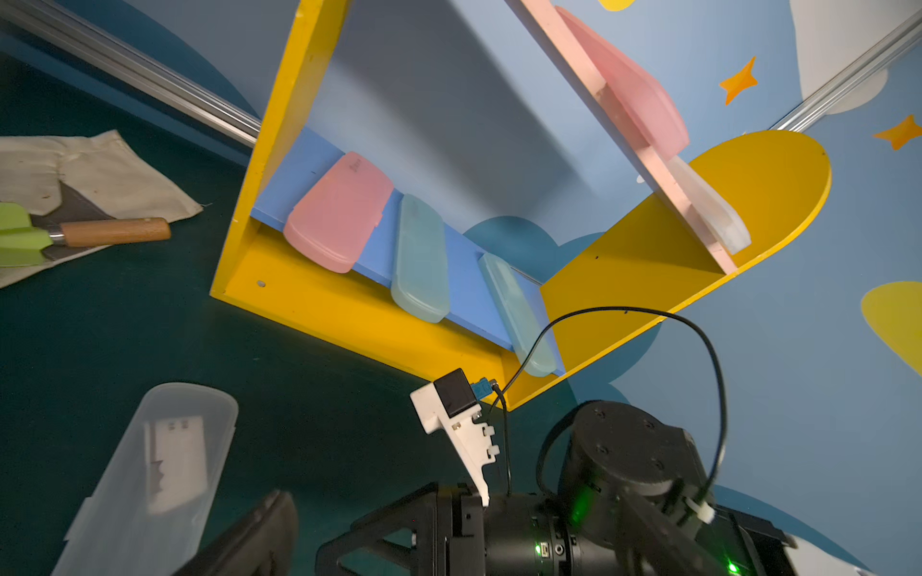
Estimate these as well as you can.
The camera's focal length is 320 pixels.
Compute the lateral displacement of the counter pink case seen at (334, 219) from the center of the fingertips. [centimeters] 12.7 centimeters to the left.
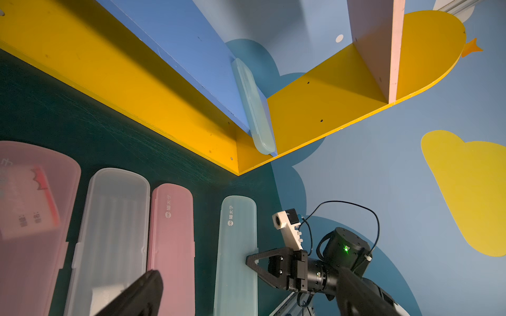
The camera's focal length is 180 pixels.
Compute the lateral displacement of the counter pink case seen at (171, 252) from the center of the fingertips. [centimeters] 12.6 centimeters to the left.
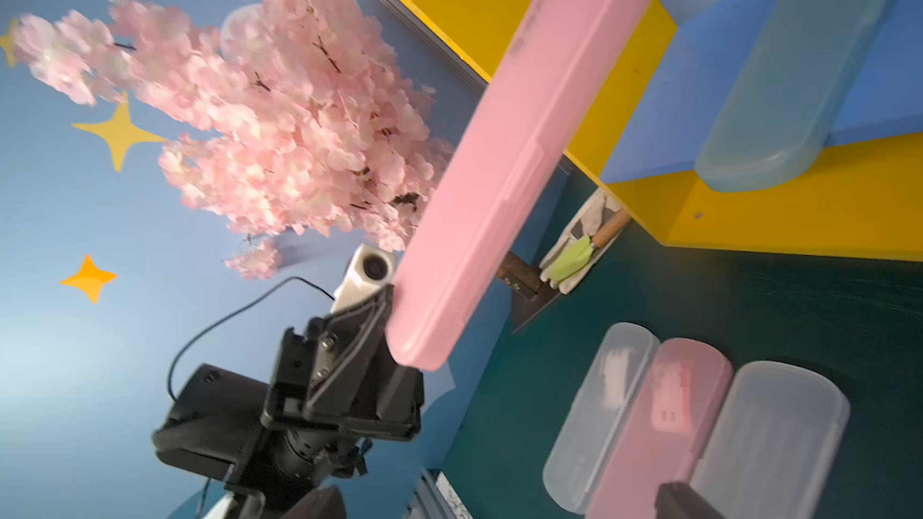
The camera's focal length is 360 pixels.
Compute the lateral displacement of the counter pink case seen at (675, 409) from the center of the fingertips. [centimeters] 17.6 centimeters to the right.
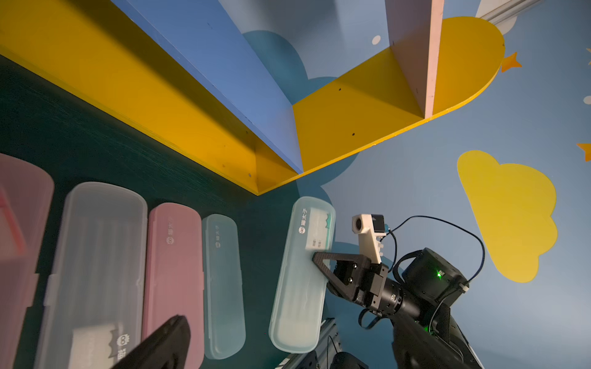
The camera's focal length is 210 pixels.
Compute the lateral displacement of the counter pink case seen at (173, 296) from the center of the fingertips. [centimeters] 15.6 centimeters to the left.
